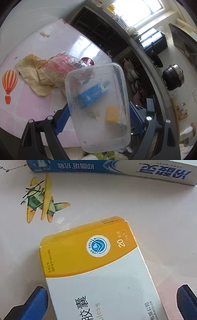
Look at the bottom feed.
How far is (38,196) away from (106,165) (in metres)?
0.078

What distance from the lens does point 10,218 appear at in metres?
0.168

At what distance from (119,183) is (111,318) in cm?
13.1

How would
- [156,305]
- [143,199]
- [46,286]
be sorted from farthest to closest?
[143,199] → [46,286] → [156,305]

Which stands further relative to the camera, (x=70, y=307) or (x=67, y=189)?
(x=67, y=189)

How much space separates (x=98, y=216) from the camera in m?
0.162

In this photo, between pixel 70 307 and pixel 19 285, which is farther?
pixel 19 285

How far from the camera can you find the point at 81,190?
0.573 ft

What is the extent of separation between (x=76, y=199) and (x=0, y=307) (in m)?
0.127

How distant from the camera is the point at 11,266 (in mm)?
148

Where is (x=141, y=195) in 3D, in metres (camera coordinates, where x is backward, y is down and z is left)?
(-0.169, -0.045, -0.043)

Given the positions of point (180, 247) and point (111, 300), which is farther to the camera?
point (180, 247)

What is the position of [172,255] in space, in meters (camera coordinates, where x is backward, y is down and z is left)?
(-0.144, 0.014, -0.065)

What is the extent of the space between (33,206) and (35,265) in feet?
0.204

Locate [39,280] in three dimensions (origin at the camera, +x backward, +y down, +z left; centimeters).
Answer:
(-14.2, 3.5, 5.1)

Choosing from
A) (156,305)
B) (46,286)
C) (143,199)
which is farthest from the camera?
(143,199)

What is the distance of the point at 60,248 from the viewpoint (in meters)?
0.119

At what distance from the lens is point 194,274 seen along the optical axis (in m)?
0.136

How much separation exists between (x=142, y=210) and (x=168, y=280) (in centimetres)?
7.0

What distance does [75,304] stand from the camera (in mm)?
104

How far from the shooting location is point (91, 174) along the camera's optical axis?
18.2 cm

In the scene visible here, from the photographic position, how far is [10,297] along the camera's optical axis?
0.138 m

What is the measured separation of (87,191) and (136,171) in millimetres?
56
